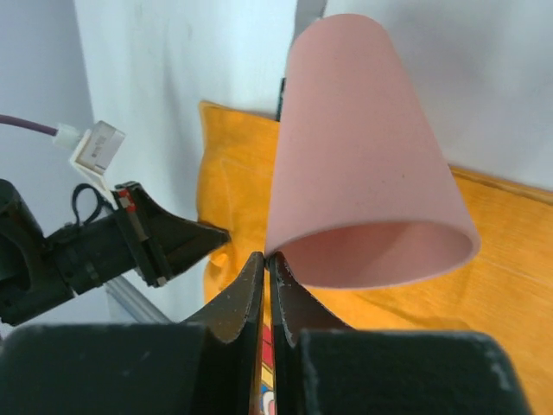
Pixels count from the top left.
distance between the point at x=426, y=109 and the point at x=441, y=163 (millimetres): 93
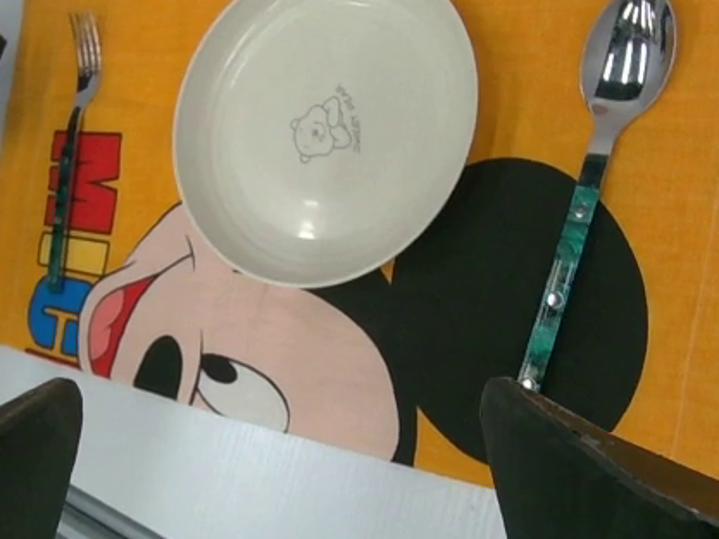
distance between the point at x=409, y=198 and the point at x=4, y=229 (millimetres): 351
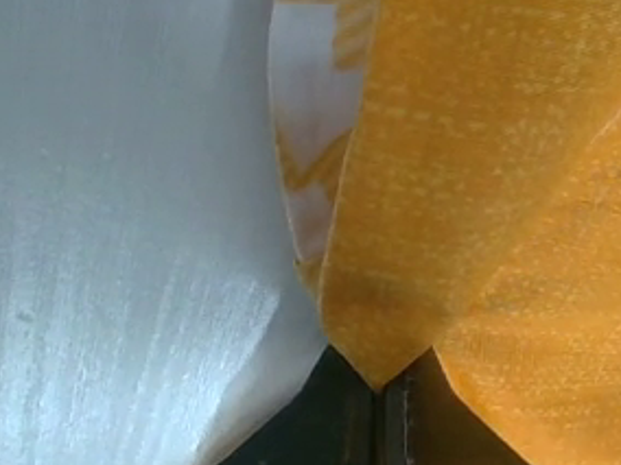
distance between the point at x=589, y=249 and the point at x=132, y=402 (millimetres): 80
